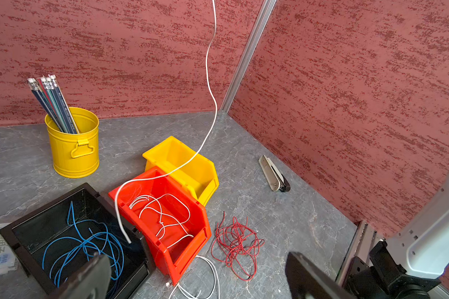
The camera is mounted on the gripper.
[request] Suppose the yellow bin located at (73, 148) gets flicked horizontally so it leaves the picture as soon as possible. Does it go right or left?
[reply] left
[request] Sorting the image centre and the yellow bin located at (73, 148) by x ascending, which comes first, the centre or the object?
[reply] the object
